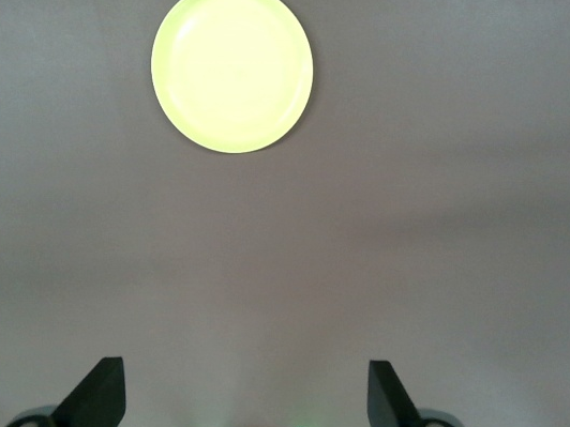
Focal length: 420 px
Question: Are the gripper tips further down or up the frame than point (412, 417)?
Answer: up

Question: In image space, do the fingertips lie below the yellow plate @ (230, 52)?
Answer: yes

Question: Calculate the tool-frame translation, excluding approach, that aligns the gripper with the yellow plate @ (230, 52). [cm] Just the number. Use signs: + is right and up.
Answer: -4.0, 21.5

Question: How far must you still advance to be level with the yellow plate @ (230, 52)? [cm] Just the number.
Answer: 34.1

